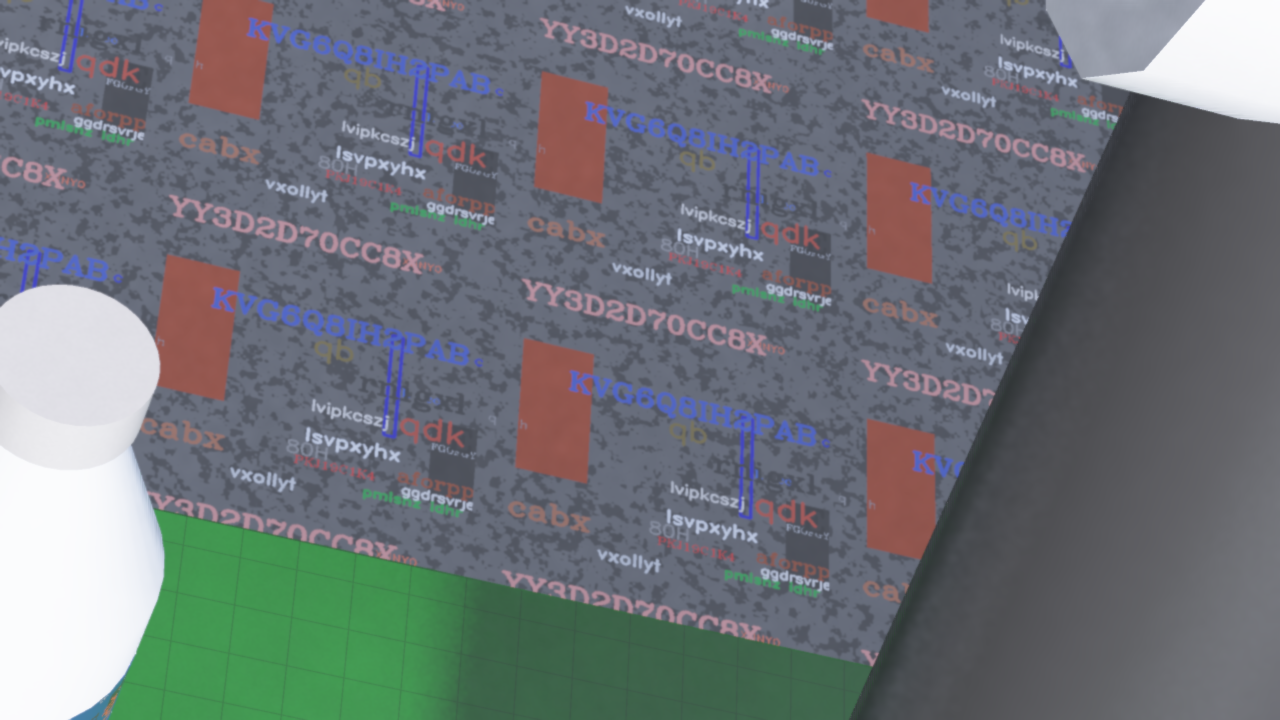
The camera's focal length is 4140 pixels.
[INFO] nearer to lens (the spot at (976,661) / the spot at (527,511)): the spot at (976,661)
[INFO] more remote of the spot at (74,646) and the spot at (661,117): the spot at (661,117)
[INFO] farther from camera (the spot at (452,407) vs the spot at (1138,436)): the spot at (452,407)
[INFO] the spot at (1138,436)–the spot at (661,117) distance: 5.0 feet
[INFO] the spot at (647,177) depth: 6.8 feet
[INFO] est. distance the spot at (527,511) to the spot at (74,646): 3.9 feet
